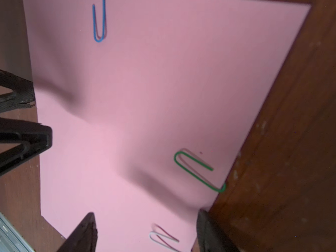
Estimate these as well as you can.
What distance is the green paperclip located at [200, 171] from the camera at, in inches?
3.6
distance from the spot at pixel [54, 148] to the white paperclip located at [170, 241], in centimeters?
11.6
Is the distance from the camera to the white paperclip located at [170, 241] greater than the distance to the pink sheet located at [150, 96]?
yes
